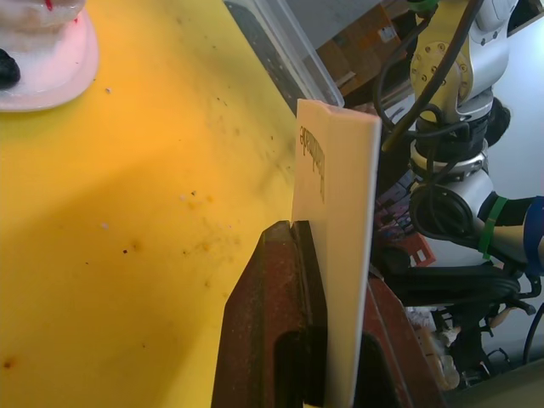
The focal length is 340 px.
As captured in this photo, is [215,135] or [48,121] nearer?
[48,121]

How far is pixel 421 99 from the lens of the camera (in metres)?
0.24

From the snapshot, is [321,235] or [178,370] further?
[178,370]

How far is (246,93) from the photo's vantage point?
267mm

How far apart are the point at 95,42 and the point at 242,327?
14.2cm

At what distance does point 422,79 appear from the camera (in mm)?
272

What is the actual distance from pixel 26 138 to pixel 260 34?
1.103 feet

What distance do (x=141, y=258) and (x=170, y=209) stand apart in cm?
2.9

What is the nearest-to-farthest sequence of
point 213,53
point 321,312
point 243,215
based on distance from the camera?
point 321,312 < point 243,215 < point 213,53

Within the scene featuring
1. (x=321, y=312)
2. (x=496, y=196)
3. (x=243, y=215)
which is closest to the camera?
(x=321, y=312)

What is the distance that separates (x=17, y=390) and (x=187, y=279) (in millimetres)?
62

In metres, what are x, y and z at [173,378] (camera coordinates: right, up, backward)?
(-0.032, -0.057, -0.109)

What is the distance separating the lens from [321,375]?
0.199ft

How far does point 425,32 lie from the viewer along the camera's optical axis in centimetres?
25.3

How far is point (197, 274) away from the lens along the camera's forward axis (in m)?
0.14

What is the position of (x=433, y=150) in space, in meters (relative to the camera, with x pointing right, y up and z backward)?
(0.146, 0.050, -0.301)

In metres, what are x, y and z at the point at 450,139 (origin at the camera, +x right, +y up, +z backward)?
(0.157, 0.057, -0.293)

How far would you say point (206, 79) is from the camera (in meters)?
0.22

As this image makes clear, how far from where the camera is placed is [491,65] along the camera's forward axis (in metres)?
0.24

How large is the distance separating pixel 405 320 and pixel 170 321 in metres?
0.08

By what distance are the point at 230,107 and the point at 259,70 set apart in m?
0.11

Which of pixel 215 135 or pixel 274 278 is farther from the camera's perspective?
pixel 215 135

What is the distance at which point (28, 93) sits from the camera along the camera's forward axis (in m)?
0.11
